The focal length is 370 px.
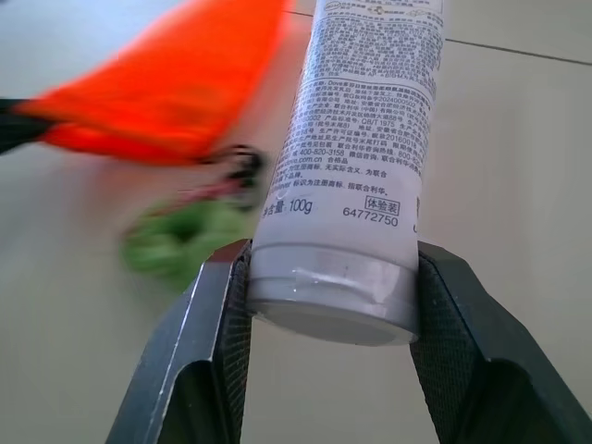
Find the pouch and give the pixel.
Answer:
(176, 83)

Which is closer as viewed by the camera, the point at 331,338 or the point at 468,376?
the point at 468,376

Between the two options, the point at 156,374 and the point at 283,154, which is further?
the point at 283,154

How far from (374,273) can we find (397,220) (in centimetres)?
1.4

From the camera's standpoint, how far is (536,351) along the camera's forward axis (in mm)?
56

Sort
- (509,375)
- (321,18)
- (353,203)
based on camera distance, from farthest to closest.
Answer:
(321,18), (353,203), (509,375)

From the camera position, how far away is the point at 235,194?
0.641 ft

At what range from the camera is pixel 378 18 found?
0.348 feet

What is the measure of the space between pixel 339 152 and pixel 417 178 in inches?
0.78

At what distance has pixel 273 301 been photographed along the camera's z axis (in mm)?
73

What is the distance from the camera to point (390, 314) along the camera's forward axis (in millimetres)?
70

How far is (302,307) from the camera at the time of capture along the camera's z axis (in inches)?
2.84

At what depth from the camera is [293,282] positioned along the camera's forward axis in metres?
0.07

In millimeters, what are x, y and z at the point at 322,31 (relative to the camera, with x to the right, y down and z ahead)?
(9, -57, 111)

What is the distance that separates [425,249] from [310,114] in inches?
1.76

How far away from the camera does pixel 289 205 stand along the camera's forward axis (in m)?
0.08

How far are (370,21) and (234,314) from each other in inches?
3.55

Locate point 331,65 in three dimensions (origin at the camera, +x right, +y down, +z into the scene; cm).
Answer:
(1.1, -4.3, 10.1)

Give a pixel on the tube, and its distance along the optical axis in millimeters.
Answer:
(365, 140), 87 millimeters
